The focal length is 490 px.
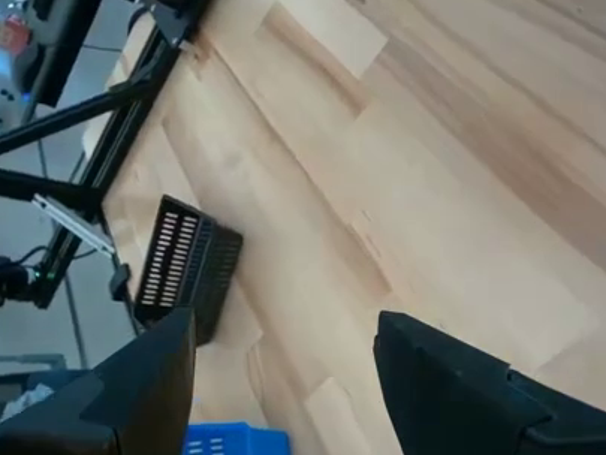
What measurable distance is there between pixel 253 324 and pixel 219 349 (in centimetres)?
6.3

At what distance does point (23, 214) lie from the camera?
3352mm

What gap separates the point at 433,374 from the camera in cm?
8.2

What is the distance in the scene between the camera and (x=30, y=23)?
3.220ft

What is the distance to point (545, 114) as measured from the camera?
1.104 ft

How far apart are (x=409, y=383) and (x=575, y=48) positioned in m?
0.32

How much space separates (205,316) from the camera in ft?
1.69

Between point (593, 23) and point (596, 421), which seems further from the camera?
point (593, 23)

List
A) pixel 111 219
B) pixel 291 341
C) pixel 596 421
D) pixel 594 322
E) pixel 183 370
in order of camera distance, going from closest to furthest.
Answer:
pixel 596 421
pixel 183 370
pixel 594 322
pixel 291 341
pixel 111 219

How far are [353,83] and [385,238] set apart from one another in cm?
14.9

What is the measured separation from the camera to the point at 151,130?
0.71 meters

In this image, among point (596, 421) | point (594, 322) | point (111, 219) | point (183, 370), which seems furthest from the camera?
point (111, 219)

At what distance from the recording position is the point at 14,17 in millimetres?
997

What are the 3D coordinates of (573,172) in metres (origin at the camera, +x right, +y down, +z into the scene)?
(0.166, -0.033, 0.320)

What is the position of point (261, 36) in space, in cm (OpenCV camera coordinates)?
(-4.9, -21.7, 55.6)

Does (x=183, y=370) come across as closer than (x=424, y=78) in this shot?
Yes

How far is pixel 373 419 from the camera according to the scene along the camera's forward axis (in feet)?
1.26

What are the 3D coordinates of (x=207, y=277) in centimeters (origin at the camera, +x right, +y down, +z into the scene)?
(-10.1, 5.3, 49.7)

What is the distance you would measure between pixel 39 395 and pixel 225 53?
142.4 centimetres

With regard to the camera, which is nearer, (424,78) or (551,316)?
(551,316)

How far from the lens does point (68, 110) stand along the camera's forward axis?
67.2cm

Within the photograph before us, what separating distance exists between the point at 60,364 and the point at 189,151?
1523 millimetres

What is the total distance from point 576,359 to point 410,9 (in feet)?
0.97
